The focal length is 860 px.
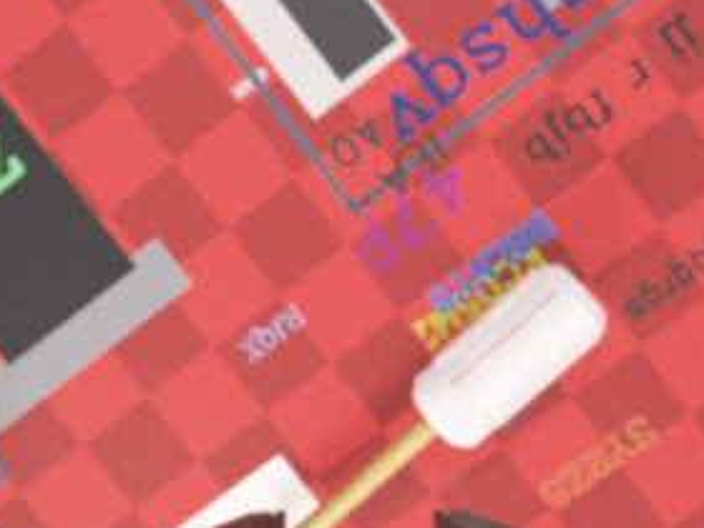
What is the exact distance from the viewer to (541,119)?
21.3cm

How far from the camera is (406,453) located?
8.33 inches

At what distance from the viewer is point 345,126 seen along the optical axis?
8.43 inches

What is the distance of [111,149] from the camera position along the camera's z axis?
21.6cm

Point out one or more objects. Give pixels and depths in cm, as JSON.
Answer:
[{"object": "screwdriver", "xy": [476, 383], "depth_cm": 20.0}]

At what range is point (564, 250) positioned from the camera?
0.713 ft
